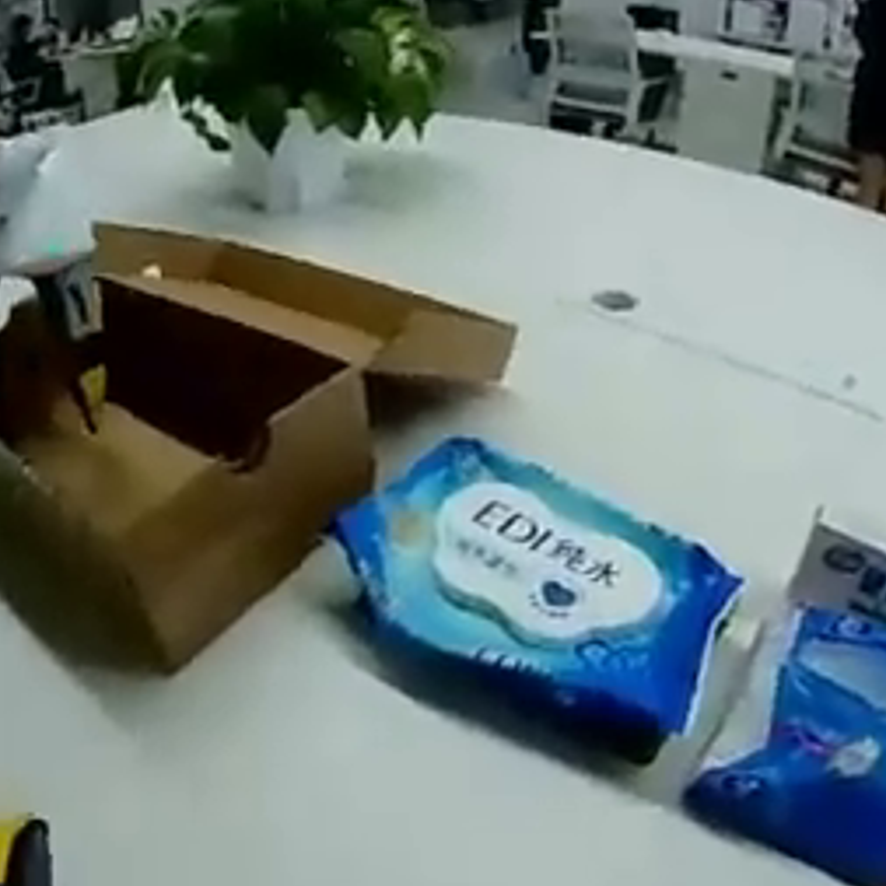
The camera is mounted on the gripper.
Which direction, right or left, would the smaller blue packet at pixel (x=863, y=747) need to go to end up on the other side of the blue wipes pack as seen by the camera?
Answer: Left
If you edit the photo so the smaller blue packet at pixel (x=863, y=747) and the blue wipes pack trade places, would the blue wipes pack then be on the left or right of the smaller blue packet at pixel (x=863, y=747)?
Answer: Right
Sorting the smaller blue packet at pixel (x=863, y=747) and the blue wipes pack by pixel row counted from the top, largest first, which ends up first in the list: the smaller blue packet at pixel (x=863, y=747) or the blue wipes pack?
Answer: The smaller blue packet
